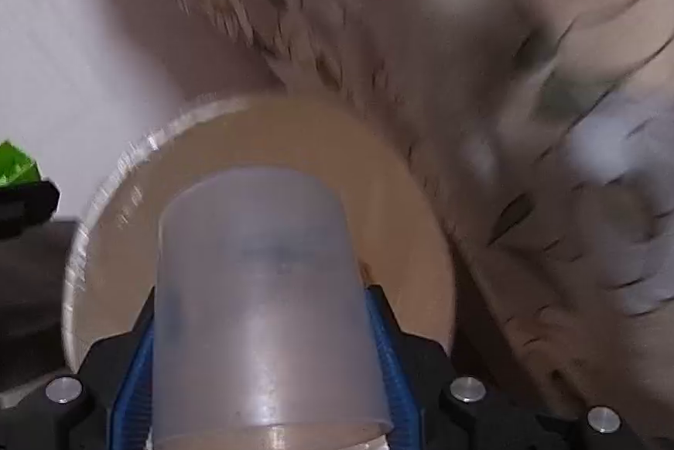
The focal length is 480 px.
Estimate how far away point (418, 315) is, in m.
0.272
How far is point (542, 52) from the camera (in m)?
0.091
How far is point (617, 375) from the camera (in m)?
0.092
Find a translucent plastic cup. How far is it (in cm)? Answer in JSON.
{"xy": [263, 333], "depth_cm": 8.2}
